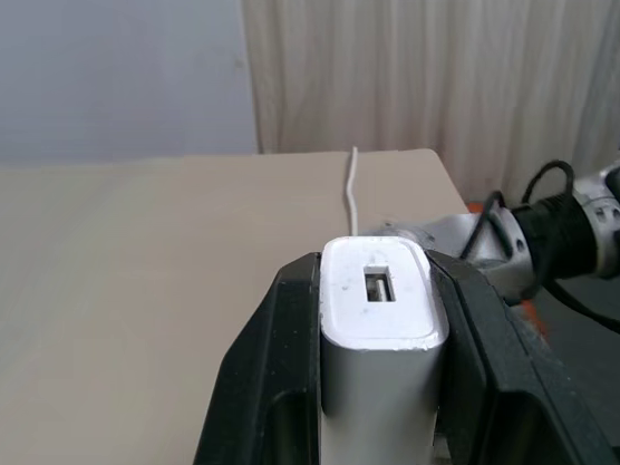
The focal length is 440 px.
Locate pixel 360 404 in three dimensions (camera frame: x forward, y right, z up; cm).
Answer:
(7.4, 0.9, -2.9)

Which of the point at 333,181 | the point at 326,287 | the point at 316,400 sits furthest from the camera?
the point at 333,181

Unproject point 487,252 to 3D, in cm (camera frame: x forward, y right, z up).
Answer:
(27.1, 11.2, -1.3)

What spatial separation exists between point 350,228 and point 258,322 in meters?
0.42

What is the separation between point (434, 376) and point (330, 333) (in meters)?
0.02

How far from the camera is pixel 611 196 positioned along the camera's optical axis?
10.59 inches

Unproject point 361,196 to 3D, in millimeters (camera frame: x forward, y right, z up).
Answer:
(560, 66, 45)

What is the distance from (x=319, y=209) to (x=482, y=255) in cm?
28.5

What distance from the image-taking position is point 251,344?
7.0 cm

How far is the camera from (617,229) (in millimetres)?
259

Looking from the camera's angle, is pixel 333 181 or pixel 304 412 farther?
pixel 333 181

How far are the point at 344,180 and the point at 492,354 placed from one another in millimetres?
553

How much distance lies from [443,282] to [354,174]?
0.55m

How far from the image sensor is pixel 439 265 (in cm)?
8.8

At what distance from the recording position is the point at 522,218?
28.1 centimetres

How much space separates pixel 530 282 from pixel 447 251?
2.24 inches

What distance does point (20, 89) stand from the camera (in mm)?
867

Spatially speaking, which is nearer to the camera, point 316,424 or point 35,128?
point 316,424

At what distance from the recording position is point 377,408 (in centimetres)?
7.5

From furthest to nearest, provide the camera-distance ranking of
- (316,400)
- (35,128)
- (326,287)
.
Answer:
(35,128), (326,287), (316,400)

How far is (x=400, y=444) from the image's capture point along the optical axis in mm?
80

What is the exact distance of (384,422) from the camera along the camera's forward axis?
0.08 m

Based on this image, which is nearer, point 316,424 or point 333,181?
point 316,424
